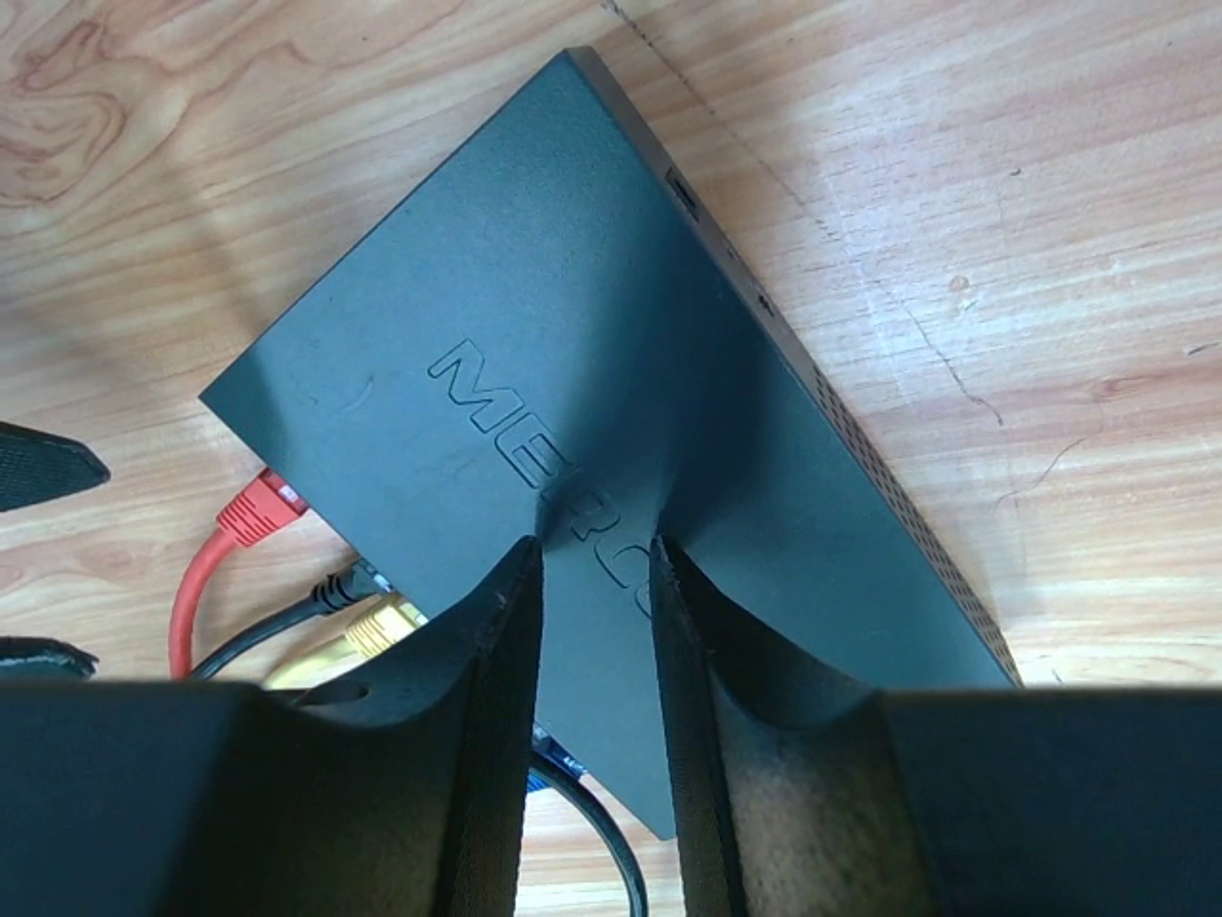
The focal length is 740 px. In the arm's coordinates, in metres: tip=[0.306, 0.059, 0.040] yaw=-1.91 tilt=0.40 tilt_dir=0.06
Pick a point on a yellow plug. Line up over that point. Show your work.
Yellow plug: pixel (392, 616)
Where the gripper would land: (598, 551)
Error right in the image ≈ -0.054 m
Error up in the image ≈ -0.032 m
Image right, in the arm's axes = (cos(yaw), sin(yaw)) = (cos(-1.91), sin(-1.91)) = (-0.333, -0.943)
Image up, in the arm's axes = (-sin(yaw), cos(yaw)) = (0.943, -0.333)
Move = error right · image right + error up · image up = -0.054 · (-0.333, -0.943) + (-0.032) · (0.943, -0.333) = (-0.012, 0.062) m
Target = tip + move = (0.306, 0.059) + (-0.012, 0.062) = (0.294, 0.121) m
Length of the move = √((-0.012)² + 0.062²) = 0.063 m
Lined up already (within 0.02 m)? 0.063 ≥ 0.02, so no
